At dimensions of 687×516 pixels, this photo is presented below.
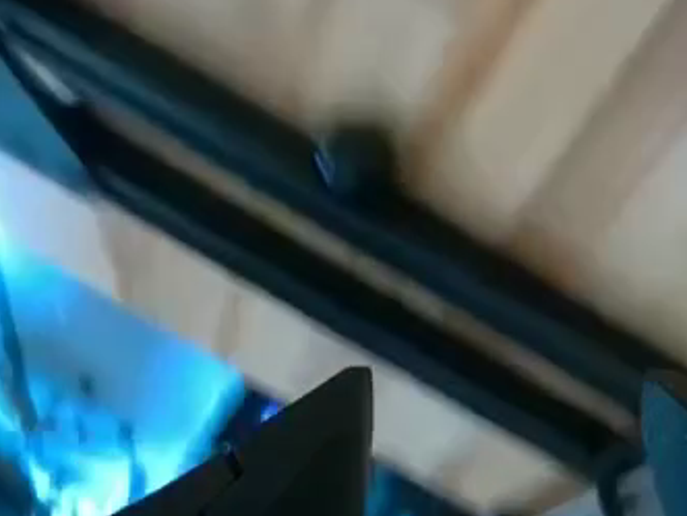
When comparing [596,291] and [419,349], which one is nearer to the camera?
[596,291]

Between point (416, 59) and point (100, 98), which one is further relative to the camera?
point (100, 98)

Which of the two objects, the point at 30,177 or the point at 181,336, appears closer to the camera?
the point at 30,177

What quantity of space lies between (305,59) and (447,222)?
0.070m

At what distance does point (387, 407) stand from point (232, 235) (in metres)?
0.129

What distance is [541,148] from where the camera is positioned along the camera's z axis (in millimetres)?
193

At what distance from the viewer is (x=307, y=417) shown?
85 mm

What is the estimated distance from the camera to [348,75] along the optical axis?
209mm

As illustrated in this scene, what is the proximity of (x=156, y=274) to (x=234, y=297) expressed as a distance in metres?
0.045

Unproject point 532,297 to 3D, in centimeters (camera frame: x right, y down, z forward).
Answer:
(6.4, 1.3, 22.0)

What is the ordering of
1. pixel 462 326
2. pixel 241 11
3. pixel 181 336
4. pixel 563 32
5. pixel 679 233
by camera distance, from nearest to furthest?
pixel 563 32, pixel 679 233, pixel 241 11, pixel 462 326, pixel 181 336

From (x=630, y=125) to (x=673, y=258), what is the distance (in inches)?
1.89

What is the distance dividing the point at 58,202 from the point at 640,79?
27.0cm

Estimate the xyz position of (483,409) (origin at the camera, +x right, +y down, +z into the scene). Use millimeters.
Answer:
(55, 59, 257)

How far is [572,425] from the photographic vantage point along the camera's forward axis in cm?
24.4

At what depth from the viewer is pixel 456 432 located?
1.057 ft

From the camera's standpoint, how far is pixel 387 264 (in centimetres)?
22.9

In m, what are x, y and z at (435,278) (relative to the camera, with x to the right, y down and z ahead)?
(0.032, 0.007, 0.225)

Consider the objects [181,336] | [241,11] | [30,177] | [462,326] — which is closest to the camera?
[241,11]

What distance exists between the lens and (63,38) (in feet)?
0.758

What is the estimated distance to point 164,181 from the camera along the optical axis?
0.262 m

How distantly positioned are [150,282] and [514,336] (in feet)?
0.664

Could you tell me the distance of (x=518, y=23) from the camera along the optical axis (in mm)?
172
